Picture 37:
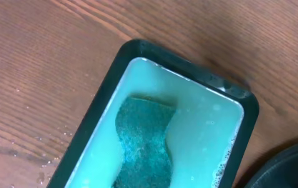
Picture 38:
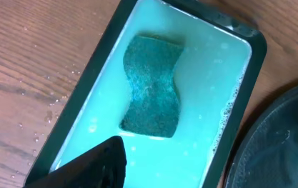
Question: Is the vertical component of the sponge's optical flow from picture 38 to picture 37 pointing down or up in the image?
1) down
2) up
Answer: 1)

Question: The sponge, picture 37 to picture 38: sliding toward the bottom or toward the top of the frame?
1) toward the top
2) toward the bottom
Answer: 1)

